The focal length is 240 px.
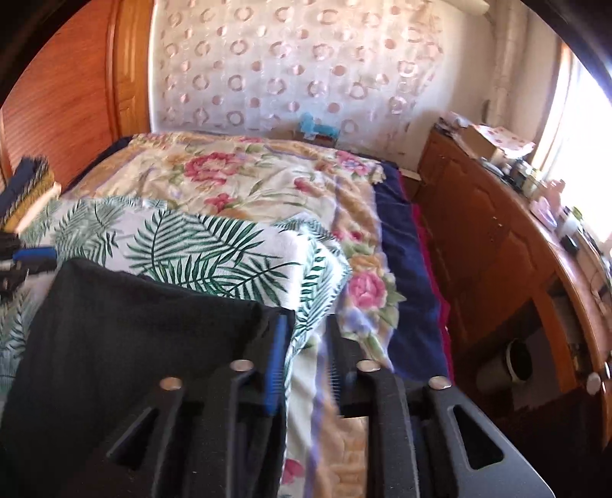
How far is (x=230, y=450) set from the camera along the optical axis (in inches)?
1.65

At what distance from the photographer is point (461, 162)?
108.5 centimetres

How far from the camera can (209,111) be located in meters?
1.54

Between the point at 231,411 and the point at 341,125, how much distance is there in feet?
6.02

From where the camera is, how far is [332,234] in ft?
2.27

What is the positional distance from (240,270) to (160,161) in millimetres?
966

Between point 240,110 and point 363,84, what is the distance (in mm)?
940

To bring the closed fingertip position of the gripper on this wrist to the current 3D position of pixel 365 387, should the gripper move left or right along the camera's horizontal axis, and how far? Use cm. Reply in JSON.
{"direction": "right", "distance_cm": 2.0}

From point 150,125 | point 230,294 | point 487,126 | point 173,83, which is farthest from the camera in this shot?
point 150,125

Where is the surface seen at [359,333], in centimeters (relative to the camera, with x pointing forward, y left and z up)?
(47.0, -11.3, -14.7)

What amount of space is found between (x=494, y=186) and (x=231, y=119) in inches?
71.71

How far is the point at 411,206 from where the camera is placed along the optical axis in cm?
88.7

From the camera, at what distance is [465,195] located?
1.06 m

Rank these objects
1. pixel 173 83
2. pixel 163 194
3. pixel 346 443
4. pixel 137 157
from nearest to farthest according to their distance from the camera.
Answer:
pixel 346 443
pixel 163 194
pixel 137 157
pixel 173 83

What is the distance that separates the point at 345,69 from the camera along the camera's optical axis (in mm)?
1239

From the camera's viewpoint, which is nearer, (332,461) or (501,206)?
(332,461)

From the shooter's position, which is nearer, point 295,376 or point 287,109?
point 295,376

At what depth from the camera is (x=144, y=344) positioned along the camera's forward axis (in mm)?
128

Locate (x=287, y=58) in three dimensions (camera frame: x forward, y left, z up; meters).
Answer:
(1.221, 0.116, 1.415)

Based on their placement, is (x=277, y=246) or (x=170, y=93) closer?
(x=277, y=246)

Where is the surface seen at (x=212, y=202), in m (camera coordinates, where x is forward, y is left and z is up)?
(0.705, 0.291, 0.188)

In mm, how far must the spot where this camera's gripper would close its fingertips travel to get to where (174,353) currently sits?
89

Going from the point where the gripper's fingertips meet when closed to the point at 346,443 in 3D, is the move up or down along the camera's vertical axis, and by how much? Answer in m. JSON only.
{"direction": "down", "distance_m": 0.269}

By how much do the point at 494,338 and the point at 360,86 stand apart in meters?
1.71

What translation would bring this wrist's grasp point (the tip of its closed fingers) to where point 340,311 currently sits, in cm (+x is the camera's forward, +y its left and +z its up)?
(37.3, -7.7, -6.9)

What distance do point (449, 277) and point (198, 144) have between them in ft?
4.89

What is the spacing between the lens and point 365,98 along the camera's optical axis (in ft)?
4.49
